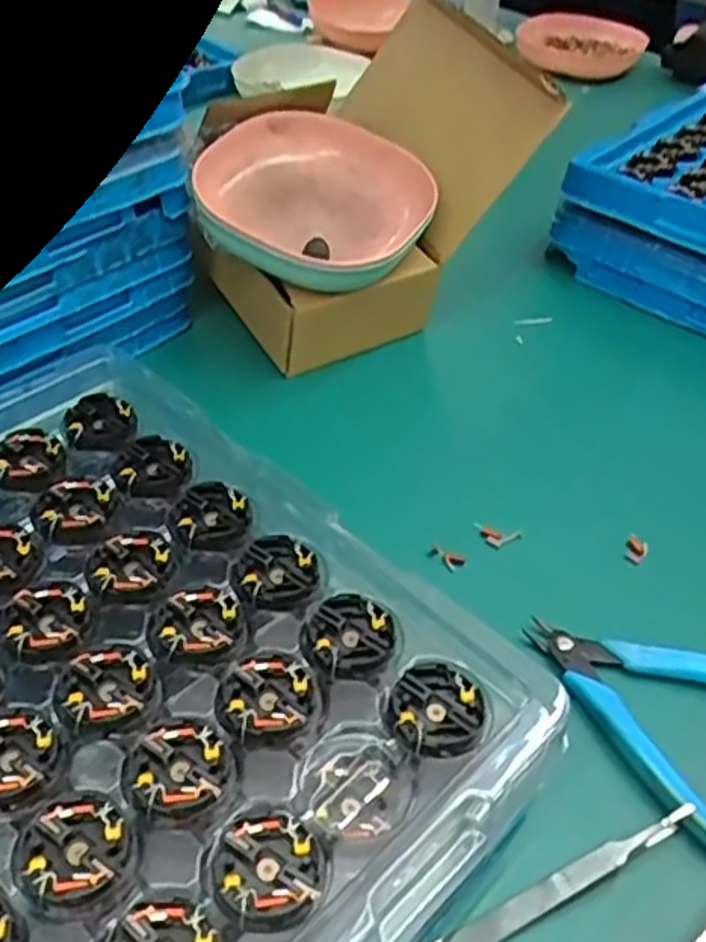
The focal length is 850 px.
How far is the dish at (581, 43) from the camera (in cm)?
100.2
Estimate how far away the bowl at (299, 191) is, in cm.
52.5
